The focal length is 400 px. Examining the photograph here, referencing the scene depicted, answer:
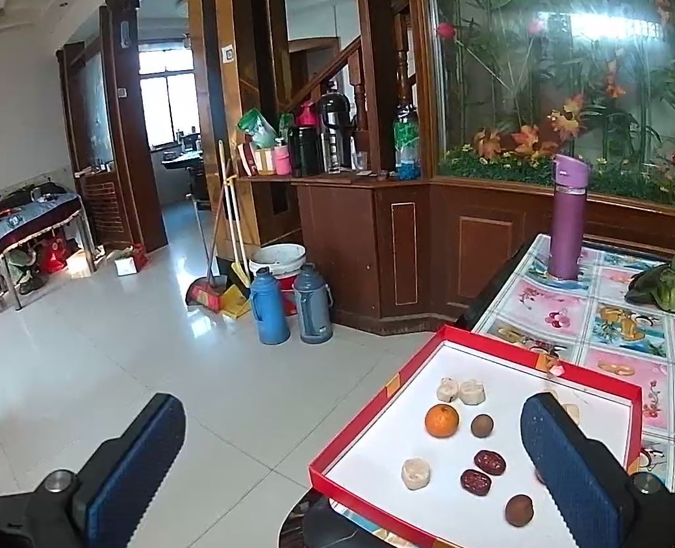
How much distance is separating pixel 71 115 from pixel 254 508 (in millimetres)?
4563

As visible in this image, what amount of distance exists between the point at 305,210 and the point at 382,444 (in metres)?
1.583

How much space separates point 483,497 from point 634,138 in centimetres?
146.4

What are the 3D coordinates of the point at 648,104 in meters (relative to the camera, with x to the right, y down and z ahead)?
(1.127, -0.631, 1.030)

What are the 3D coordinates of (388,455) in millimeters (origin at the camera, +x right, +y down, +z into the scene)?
(46, 165, 334)

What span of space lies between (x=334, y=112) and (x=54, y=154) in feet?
12.621

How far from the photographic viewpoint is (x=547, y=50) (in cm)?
116.8

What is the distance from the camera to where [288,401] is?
150.4cm

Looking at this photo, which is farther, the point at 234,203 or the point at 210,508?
the point at 234,203

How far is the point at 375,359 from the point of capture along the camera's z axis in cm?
171.0

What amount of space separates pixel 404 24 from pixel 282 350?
164.8 centimetres

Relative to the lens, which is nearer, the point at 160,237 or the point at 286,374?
the point at 286,374

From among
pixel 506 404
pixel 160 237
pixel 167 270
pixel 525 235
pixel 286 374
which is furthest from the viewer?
pixel 160 237

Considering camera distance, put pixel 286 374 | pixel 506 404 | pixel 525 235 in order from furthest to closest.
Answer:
pixel 286 374, pixel 525 235, pixel 506 404

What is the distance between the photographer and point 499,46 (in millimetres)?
1275

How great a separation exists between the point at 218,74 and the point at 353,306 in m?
1.474

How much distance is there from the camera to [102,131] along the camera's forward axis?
134.12 inches

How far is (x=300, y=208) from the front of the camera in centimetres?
185.9

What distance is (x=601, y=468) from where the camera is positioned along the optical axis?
65 millimetres

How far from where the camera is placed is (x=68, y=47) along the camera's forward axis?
3272 millimetres

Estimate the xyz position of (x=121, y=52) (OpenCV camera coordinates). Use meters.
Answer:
(-1.912, -1.960, 2.750)

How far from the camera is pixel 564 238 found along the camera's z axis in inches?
24.66

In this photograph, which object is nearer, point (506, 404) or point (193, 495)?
point (506, 404)
